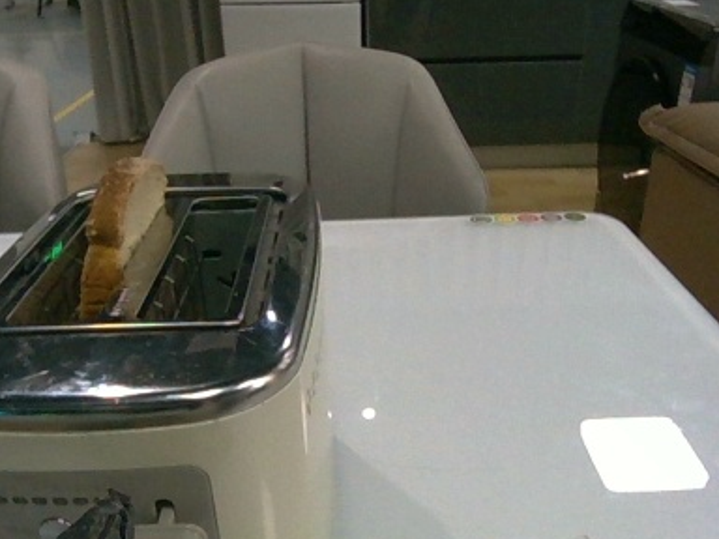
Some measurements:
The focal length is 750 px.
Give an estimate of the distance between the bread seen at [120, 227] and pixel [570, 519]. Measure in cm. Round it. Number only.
32

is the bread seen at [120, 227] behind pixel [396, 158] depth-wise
nope

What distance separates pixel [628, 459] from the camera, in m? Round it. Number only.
0.50

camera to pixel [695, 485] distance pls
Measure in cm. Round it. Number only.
48

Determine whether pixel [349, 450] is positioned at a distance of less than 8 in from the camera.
nope

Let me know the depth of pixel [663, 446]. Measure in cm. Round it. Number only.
52

